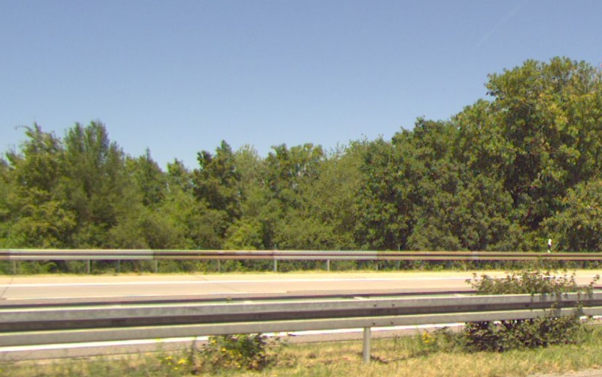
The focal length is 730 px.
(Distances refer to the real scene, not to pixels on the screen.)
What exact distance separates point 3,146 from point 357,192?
3272 centimetres

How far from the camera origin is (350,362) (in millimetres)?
7563

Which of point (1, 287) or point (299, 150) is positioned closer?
point (1, 287)

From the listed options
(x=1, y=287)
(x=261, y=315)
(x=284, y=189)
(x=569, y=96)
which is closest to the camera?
(x=261, y=315)

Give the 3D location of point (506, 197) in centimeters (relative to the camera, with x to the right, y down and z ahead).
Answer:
(1417, 53, 4874)

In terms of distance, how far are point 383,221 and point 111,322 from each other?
48.8 m

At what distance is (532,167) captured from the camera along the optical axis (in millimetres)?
54676

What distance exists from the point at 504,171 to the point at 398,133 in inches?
507

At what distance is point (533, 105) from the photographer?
49.6m

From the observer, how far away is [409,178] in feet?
190

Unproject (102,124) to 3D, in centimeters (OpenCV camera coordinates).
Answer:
(-1578, -496, 6499)

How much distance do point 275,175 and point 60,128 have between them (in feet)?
56.3

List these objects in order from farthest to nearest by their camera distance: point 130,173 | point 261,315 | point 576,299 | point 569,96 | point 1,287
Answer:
point 130,173
point 569,96
point 1,287
point 576,299
point 261,315

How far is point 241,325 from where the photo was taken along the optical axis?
7.54m

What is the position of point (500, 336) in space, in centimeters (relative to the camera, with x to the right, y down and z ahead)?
(242, 174, 855)

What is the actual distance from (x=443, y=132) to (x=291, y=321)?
55.2 metres

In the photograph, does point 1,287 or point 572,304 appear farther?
point 1,287

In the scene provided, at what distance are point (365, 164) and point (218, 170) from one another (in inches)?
550

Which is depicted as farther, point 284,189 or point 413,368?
point 284,189

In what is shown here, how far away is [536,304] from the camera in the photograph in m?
8.66

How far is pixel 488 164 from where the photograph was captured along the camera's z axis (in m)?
48.0

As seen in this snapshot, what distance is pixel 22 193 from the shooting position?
61.7 meters

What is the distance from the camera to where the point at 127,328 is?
7.22 meters
